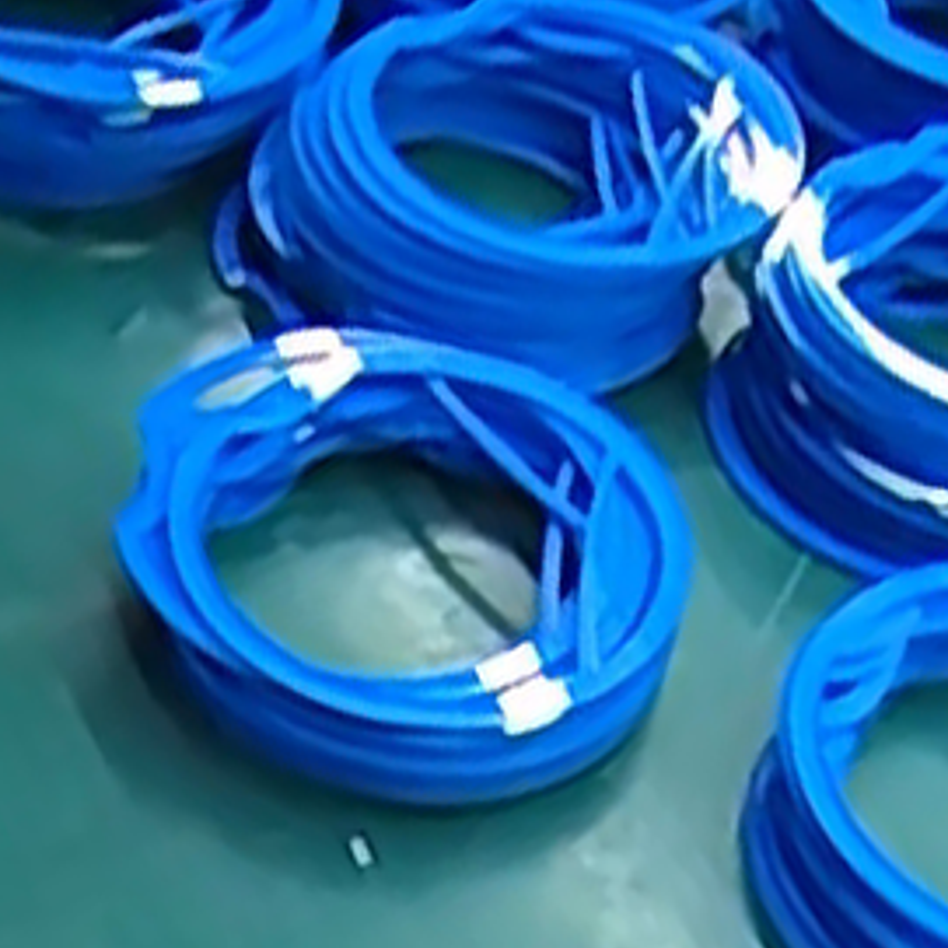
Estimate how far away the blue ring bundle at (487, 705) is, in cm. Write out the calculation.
Edges: (118, 560), (691, 560)
Physical span ≈ 10.7 cm
Span in pixels = 691 - 118 = 573 px
Focal length ≈ 2390 px
Depth = focal length * physical span / span in pixels = 2390 * 10.7 / 573 = 44.6 cm
